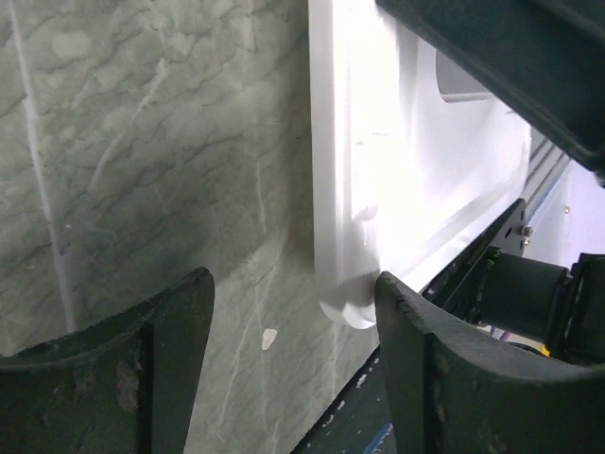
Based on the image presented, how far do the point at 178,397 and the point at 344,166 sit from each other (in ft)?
0.279

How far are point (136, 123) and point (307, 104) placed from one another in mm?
76

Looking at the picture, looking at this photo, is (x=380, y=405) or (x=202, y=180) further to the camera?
(x=380, y=405)

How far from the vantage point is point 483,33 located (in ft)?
0.368

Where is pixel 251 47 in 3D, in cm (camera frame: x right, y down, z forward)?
(-1.9, -6.6, 15.1)

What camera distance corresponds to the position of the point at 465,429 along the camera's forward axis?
64mm

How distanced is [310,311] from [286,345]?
2.0 centimetres

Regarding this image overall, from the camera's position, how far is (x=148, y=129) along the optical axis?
0.426 feet

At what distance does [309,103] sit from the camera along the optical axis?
177 mm

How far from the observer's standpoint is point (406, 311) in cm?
10.2

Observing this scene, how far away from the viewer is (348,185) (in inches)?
5.42

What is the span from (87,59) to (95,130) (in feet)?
0.064

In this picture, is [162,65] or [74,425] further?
[162,65]

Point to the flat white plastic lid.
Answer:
[402, 170]

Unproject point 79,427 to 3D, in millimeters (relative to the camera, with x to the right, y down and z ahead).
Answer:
(-35, 32, 64)

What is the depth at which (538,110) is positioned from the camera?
0.106m

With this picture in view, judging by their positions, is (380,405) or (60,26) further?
(380,405)

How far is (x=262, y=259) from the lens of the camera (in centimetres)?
17.4
